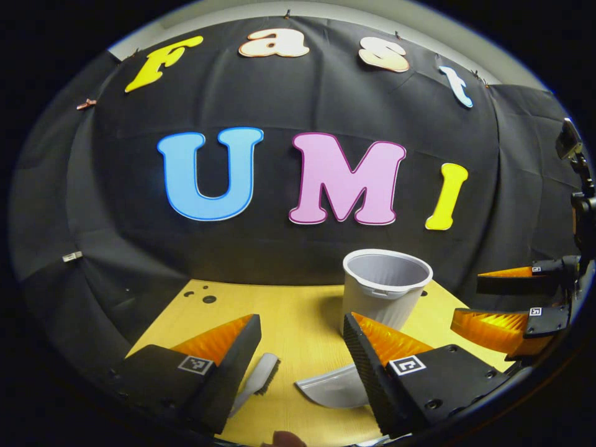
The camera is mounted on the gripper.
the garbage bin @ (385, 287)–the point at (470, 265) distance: 68.8 cm
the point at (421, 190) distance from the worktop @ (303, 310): 56.3 cm
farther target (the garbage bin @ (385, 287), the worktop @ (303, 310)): the worktop
